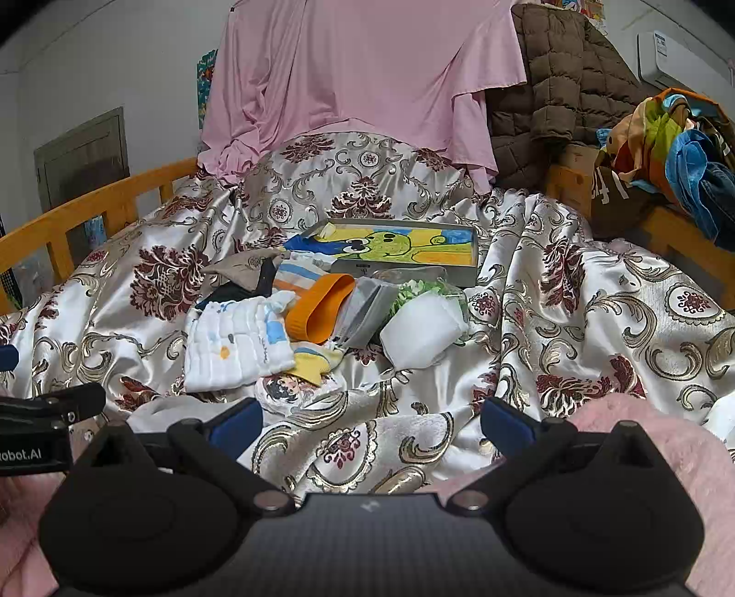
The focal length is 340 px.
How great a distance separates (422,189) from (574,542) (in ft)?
2.942

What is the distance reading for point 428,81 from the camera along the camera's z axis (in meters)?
1.070

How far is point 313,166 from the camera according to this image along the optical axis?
867mm

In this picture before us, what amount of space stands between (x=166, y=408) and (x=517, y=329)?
0.376m

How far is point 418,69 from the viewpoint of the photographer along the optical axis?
104.9cm

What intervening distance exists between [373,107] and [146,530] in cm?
136.6

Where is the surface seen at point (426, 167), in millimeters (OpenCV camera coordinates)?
(149, -419, 874)

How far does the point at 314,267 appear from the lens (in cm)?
44.3

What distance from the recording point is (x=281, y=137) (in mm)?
1182

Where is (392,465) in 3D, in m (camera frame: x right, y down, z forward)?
(0.016, 0.117, 0.254)

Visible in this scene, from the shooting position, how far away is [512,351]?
1.109 feet

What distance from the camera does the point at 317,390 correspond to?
356mm

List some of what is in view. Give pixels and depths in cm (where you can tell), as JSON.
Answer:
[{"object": "orange band", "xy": [319, 310]}, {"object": "satin bedspread", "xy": [574, 322], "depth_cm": 44.6}, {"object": "picture box", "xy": [404, 250], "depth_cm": 69.2}]

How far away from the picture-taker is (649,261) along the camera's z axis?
0.335 meters

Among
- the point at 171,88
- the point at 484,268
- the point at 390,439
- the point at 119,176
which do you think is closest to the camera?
the point at 390,439

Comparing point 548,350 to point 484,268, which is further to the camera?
point 484,268

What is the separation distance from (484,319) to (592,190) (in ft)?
1.432
